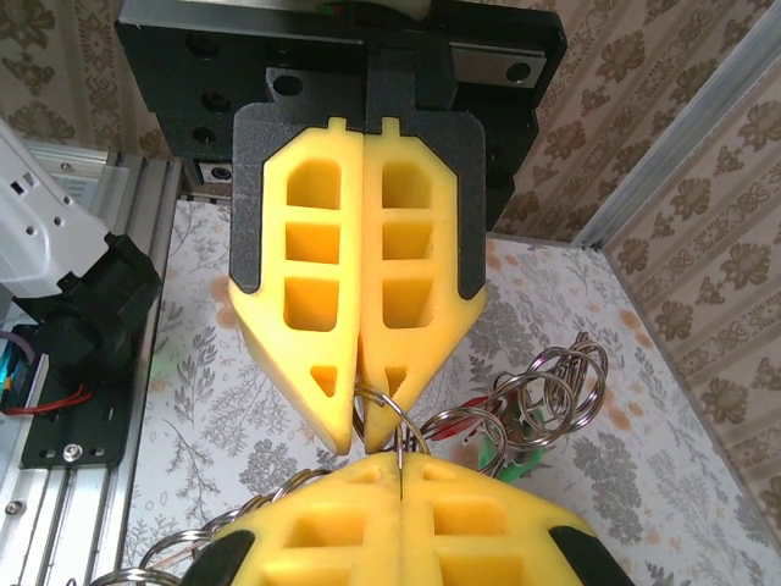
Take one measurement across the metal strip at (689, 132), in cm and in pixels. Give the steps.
Physical size ≈ 5.3 cm
Edges: (674, 120), (700, 142)
Apparent size = √((700 - 674)² + (142 - 120)²) = 34 px
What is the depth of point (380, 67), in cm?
10.6
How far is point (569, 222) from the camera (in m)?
0.894
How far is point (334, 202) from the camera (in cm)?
10.1
